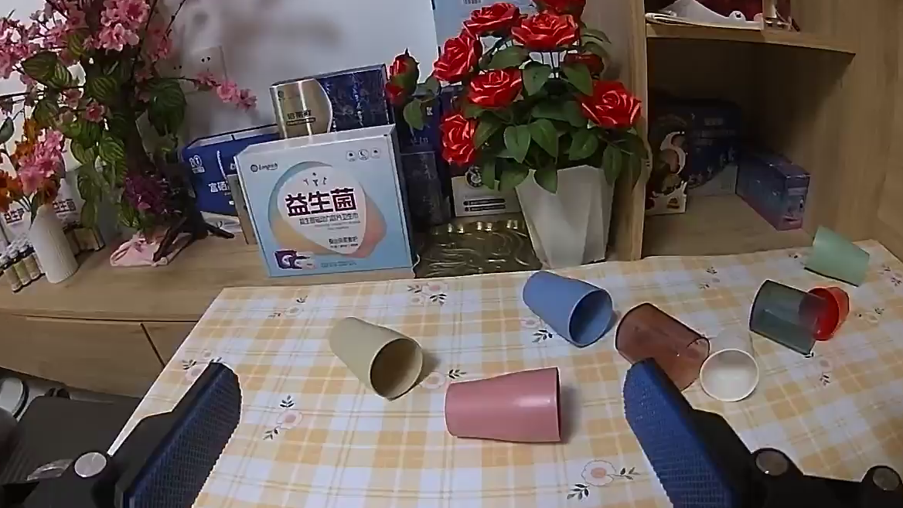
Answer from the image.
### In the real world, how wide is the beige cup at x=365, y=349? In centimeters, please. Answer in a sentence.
Side to side, the width of the beige cup at x=365, y=349 is about 6.3 cm.

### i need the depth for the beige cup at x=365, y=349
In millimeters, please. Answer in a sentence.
The beige cup at x=365, y=349 sits 496 mm from the camera.

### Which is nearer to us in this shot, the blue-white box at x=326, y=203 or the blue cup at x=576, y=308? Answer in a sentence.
Of the blue cup at x=576, y=308 and the blue-white box at x=326, y=203, the one nearer the lens is the blue cup.

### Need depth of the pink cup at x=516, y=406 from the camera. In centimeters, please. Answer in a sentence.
The pink cup at x=516, y=406 appears at a camera distance of 40.1 cm.

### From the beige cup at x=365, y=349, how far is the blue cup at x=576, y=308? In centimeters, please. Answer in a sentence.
The actual distance between the beige cup at x=365, y=349 and the blue cup at x=576, y=308 is close to 26.4 cm.

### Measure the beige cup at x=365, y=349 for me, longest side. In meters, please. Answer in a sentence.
From one end to the other, the beige cup at x=365, y=349 is roughly 0.118 m.

